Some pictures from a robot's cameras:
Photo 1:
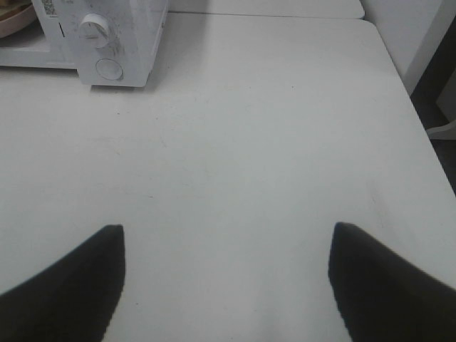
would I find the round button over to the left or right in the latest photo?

left

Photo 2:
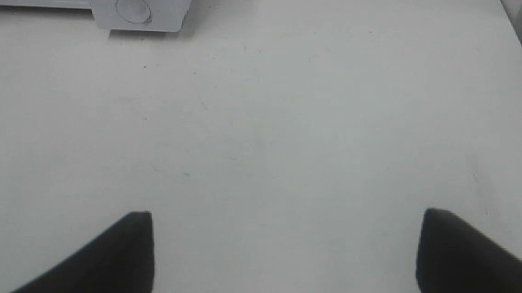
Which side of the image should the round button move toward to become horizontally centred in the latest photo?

right

